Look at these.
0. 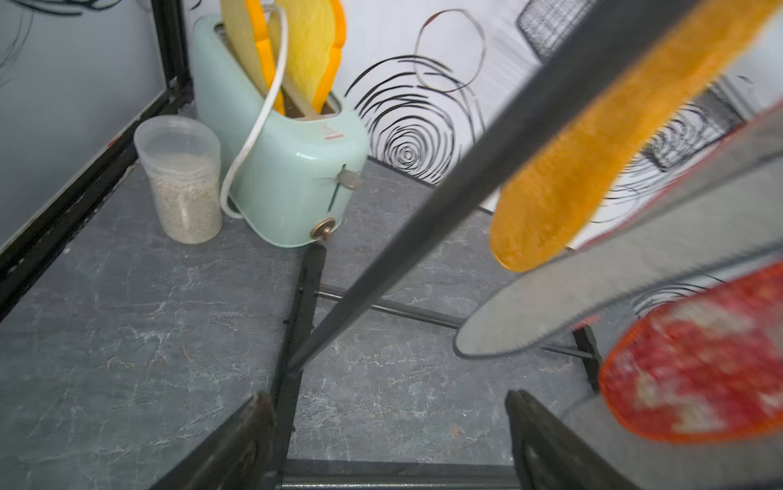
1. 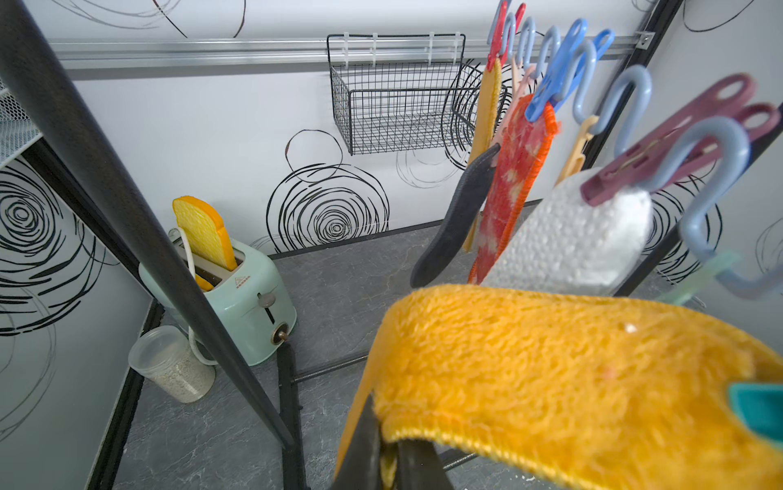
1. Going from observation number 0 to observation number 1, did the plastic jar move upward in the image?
no
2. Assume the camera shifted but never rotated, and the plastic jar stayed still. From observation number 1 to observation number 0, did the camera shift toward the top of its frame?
no
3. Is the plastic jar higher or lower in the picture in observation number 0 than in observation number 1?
higher
